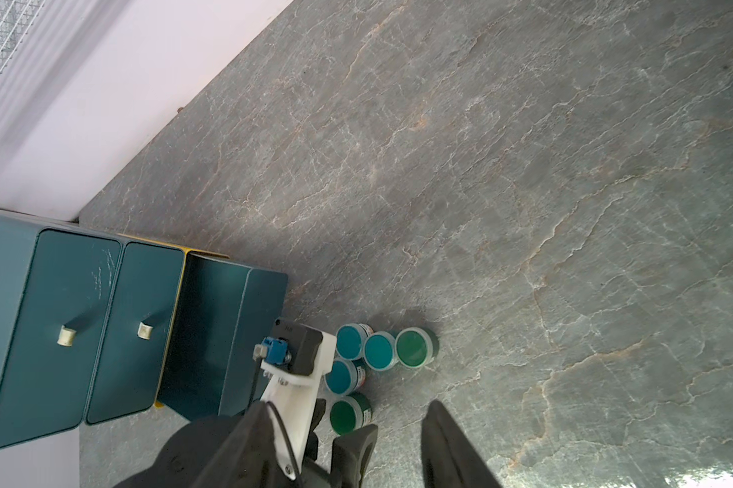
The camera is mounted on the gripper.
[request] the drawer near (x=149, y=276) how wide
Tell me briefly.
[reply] Approximately 0.069 metres.
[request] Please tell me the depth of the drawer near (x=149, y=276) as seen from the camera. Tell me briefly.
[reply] Roughly 0.391 metres.
